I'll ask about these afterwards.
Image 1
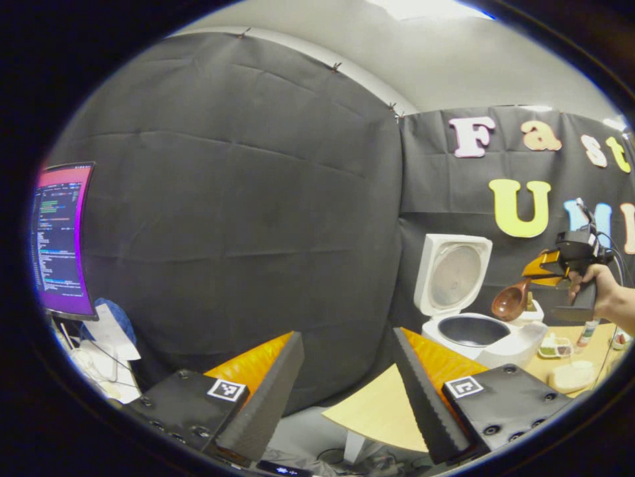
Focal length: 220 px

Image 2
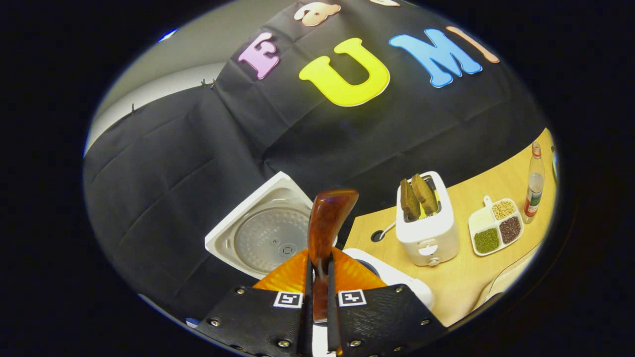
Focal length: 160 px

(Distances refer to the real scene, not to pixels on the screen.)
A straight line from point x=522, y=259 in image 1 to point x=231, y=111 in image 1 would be 146 cm long.
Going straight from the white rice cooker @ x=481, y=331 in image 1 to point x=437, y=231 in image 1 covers 72 cm.
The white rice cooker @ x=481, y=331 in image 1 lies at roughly 44 cm from the camera.
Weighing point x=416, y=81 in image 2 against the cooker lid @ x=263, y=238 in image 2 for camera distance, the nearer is the cooker lid @ x=263, y=238 in image 2.
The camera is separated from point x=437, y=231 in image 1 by 103 cm.
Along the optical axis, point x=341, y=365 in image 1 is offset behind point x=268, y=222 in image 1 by 23 cm.
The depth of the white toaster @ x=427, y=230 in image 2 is 24 cm.
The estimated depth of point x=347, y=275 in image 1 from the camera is 100 cm.
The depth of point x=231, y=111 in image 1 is 59 cm.
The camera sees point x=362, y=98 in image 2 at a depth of 52 cm.
